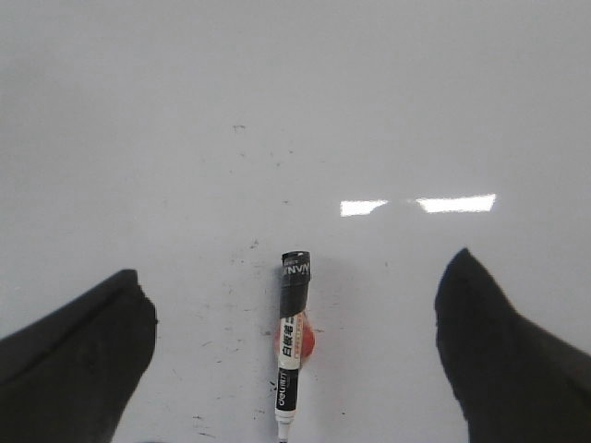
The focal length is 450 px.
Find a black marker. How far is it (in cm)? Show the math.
Position in the image: (296, 262)
Edge pixels: (279, 346), (301, 347)
Apparent span = sqrt((301 - 279)^2 + (347 - 346)^2) = 22 px
True span ≈ 1.6 cm
Distance from the camera = focal length * true span / apparent span = 450 * 1.6 / 22 = 32.7 cm
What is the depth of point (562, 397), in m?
0.068
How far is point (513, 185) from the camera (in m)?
0.347
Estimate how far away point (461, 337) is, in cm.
10.0
